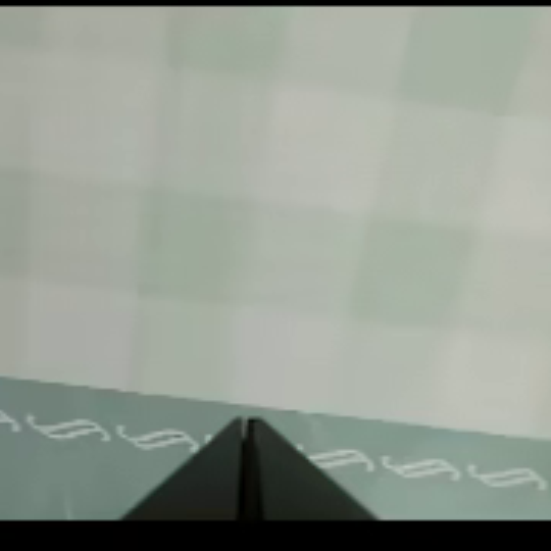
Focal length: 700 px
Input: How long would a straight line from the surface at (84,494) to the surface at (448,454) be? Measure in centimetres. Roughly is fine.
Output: They're about 15 centimetres apart.
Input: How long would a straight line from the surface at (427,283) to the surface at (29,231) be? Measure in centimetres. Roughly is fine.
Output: They're about 15 centimetres apart.
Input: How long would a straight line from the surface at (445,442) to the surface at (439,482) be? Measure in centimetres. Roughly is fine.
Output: They're about 2 centimetres apart.
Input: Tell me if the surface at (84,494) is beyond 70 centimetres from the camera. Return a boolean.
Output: false
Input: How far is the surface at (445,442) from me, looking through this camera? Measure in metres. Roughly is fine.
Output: I'd estimate 0.29 metres.
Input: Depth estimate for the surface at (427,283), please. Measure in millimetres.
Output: The camera is 271 millimetres from the surface at (427,283).
